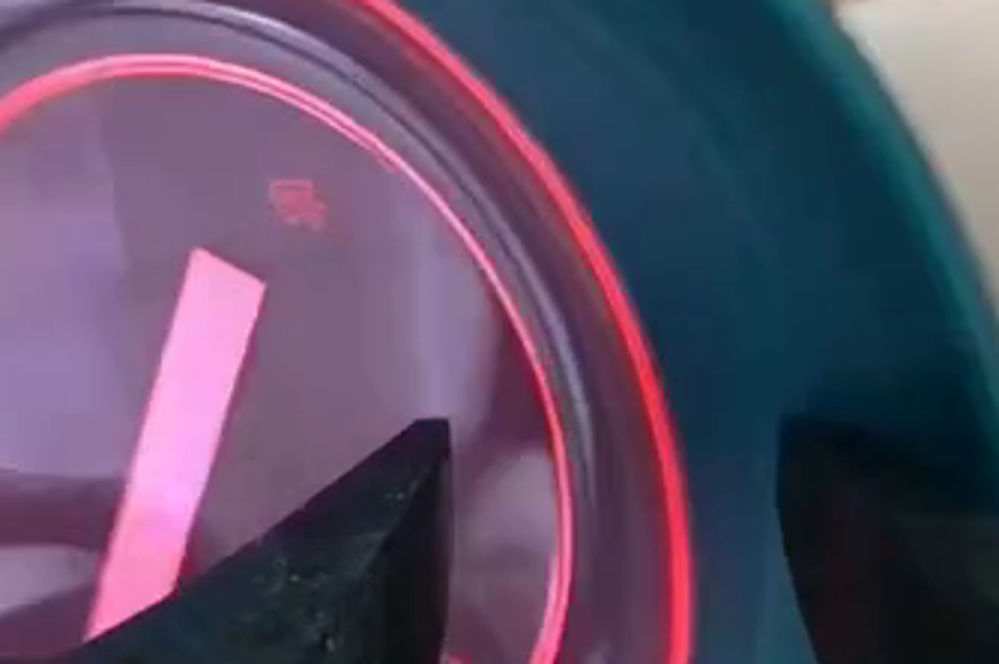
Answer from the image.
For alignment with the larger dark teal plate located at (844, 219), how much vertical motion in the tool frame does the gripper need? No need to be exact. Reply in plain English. 3cm up in the wrist view.
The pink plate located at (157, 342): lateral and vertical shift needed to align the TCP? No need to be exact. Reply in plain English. About 6cm left and 0cm up.
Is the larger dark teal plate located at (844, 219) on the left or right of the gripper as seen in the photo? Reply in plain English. I'm going with right.
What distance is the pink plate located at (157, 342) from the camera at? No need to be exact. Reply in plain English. It's about 14cm away.
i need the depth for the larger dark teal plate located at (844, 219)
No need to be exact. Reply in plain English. It's about 10cm away.
